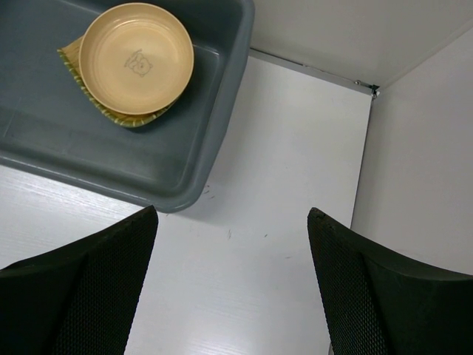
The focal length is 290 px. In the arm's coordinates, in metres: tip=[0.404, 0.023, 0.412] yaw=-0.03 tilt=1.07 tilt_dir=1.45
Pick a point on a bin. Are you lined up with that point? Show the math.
Bin: pixel (222, 111)
Where the gripper would land if lowered vertically: (206, 225)
Offset right in the image ≈ 0.012 m
Offset up in the image ≈ 0.159 m
Image right, in the arm's axes = (cos(yaw), sin(yaw)) = (cos(-0.03), sin(-0.03)) = (1.000, -0.030)
Image up, in the arm's axes = (-sin(yaw), cos(yaw)) = (0.030, 1.000)
Move = offset right × image right + offset up × image up = 0.012 × (1.000, -0.030) + 0.159 × (0.030, 1.000) = (0.017, 0.159) m
New position = tip + move = (0.404, 0.023) + (0.017, 0.159) = (0.421, 0.182) m
Distance to move = √(0.017² + 0.159²) = 0.160 m
Lined up (within 0.02 m)? 0.160 ≥ 0.02, so no
